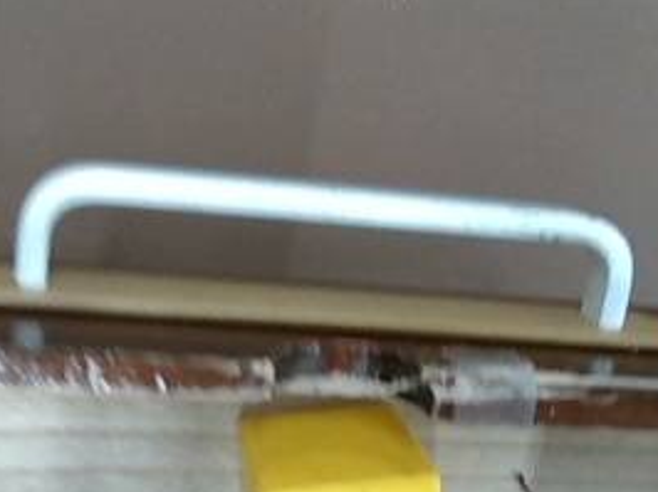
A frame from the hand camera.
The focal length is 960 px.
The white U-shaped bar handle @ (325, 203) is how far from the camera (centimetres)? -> 24.1 centimetres
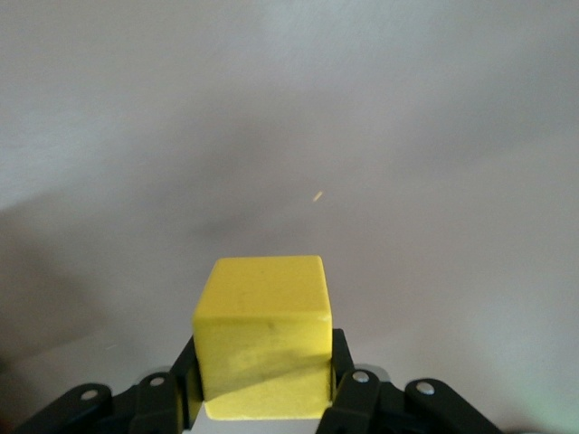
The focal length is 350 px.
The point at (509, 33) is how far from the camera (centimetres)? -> 28.4 centimetres
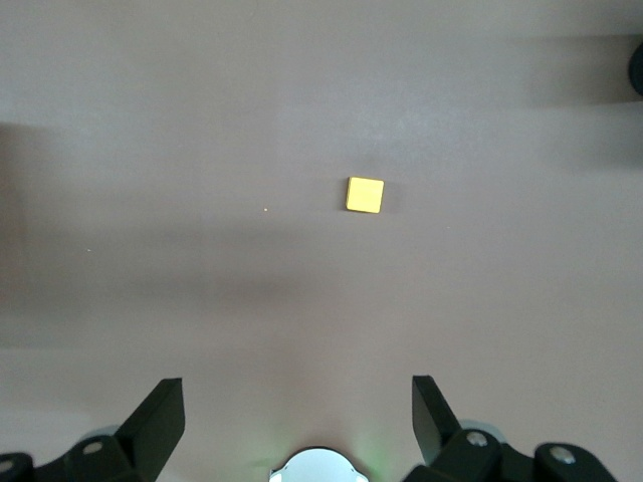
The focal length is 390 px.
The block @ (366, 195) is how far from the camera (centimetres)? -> 58.9 centimetres
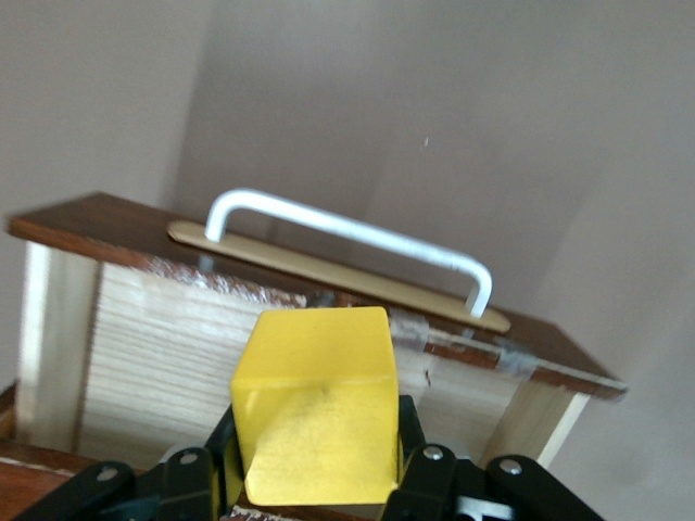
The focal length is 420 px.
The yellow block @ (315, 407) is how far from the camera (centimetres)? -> 12.0 centimetres
